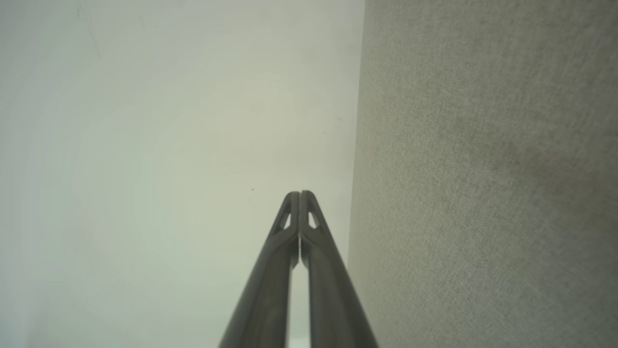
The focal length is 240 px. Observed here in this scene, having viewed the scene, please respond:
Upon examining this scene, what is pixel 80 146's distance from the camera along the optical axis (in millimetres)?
462

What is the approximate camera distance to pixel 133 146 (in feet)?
1.552
